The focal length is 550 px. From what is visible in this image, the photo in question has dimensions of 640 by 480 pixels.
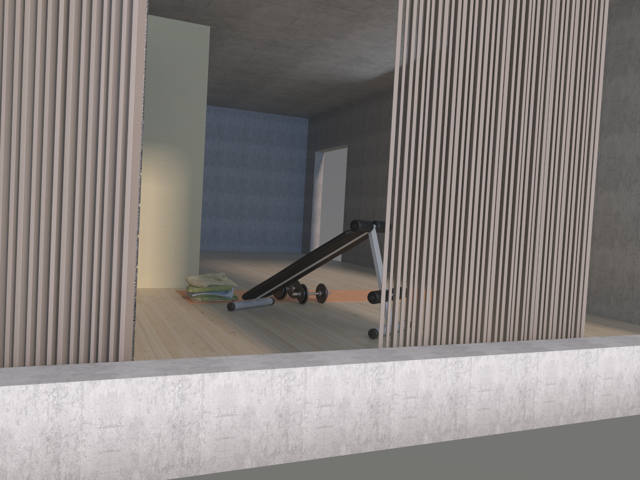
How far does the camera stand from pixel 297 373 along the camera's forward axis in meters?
1.78

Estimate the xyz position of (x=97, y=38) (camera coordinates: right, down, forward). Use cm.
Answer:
(-68, -61, 169)

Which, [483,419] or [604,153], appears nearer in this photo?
[483,419]

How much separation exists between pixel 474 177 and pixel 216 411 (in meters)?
1.41

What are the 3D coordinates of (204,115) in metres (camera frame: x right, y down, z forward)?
(-1.11, -1.20, 5.32)

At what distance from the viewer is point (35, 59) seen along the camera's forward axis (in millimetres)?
1639

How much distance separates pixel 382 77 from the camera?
7.78 metres

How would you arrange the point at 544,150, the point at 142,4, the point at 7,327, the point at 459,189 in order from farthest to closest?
the point at 544,150, the point at 459,189, the point at 142,4, the point at 7,327

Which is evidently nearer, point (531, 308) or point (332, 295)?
point (531, 308)

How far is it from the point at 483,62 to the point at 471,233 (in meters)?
0.70

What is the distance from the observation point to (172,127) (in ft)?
17.1

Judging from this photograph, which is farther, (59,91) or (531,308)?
(531,308)

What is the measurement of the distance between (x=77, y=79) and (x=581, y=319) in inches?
91.4

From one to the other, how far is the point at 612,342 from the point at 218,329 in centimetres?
222

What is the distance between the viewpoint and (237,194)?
1087cm

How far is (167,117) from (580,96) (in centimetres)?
378

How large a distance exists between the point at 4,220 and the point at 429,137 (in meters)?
1.52

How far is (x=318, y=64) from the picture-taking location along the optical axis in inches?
288

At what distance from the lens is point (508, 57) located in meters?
2.32

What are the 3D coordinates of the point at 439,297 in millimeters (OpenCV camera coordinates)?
(485, 235, 2257)

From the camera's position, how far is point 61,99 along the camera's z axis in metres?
1.65

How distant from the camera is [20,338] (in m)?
1.65

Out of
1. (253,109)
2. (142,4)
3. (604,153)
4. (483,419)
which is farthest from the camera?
(253,109)
